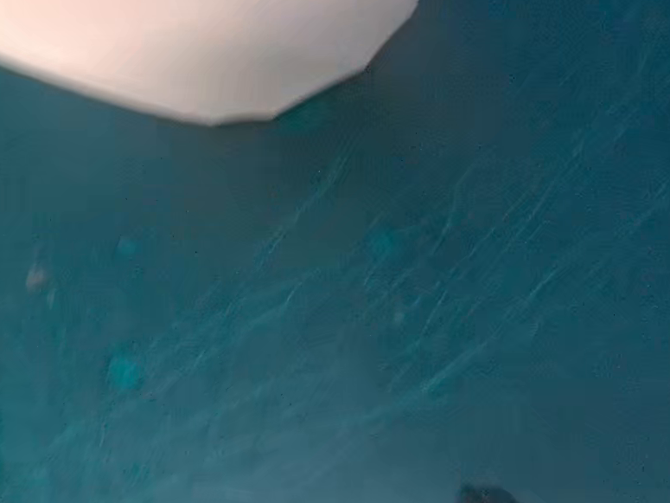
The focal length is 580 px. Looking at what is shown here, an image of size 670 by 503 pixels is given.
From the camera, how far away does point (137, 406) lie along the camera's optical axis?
218mm

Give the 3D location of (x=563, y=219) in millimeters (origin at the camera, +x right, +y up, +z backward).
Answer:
(68, 10, -214)

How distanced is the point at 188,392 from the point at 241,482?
35 mm

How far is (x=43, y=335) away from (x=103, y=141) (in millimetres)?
82

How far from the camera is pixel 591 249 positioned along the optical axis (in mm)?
212

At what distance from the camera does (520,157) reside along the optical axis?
8.55 inches

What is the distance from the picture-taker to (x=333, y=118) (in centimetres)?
22.4

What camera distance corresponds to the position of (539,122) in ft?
0.715

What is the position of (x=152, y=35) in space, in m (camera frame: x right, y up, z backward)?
(-0.035, 0.039, -0.107)

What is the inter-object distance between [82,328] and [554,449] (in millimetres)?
168

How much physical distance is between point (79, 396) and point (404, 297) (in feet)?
0.427

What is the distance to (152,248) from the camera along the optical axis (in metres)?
0.224

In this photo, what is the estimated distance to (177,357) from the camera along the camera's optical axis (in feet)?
0.716

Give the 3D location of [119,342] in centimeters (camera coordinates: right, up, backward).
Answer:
(-8.6, -3.4, -22.1)

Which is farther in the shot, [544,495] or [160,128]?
[160,128]

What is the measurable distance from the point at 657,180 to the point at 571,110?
3.1cm

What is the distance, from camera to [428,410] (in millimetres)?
210

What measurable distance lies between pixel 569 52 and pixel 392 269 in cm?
8.8

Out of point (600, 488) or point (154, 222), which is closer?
point (600, 488)

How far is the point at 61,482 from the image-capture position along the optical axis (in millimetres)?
217
